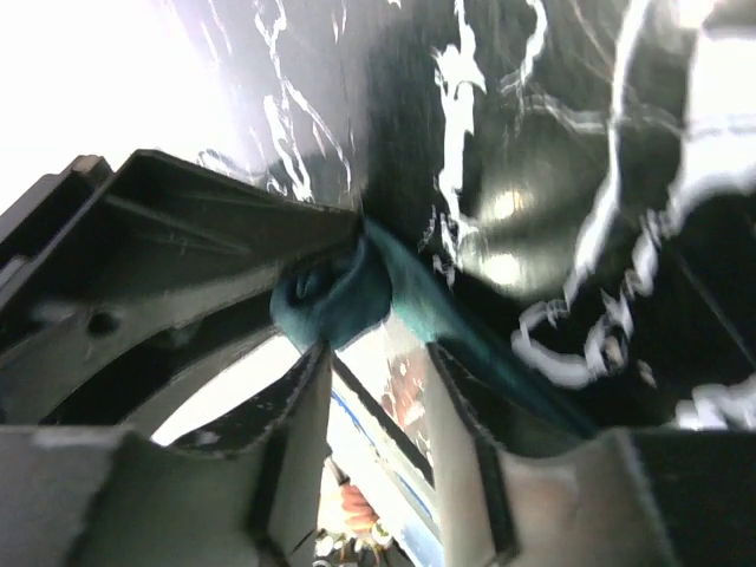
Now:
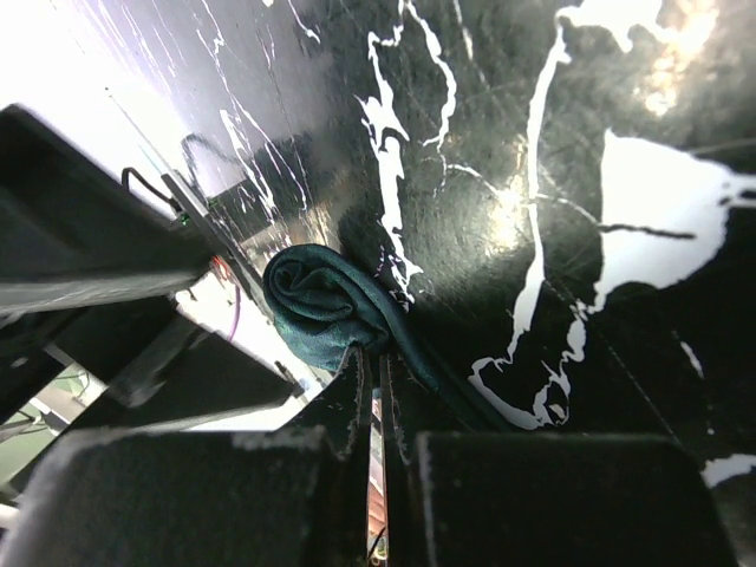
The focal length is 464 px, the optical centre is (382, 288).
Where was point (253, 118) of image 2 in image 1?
[304, 99]
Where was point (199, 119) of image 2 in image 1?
[237, 116]
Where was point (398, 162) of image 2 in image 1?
[470, 116]
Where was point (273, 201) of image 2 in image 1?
[310, 189]
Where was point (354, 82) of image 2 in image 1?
[434, 40]
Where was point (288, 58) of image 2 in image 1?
[361, 28]
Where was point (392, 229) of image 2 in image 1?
[451, 191]
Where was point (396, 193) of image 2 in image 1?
[461, 150]
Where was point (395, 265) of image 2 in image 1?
[446, 230]
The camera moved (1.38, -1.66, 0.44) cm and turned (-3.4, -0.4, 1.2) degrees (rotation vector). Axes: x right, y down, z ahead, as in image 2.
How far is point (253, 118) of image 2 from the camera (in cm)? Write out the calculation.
Same point in image 1: (304, 99)
Lens distortion: small
Without the rotation = (304, 99) rotated by (3.4, 0.4, -1.2) degrees = (301, 68)
Parallax in y = 68 - 118 = -50 px
Pixels from centre = 68 - 288 = -220 px
Depth = (focal length * move down - pixels from centre * move ahead) / parallax = (464 * (-1.66) - (-220) * 0.44) / (-50) = (-770.24 - (-96.8)) / (-50) = -673.44 / (-50) = 13.5 cm
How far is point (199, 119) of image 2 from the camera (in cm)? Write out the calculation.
Same point in image 1: (237, 116)
Lens distortion: small
Without the rotation = (237, 116) rotated by (3.4, 0.4, -1.2) degrees = (233, 88)
Parallax in x = 233 - 199 = 34 px
Pixels from centre = 233 - 382 = -149 px
Depth = (focal length * move right - pixels from centre * move ahead) / parallax = (464 * 1.38 - (-149) * 0.44) / 34 = (640.32 - (-65.56)) / 34 = 705.88 / 34 = 20.8 cm
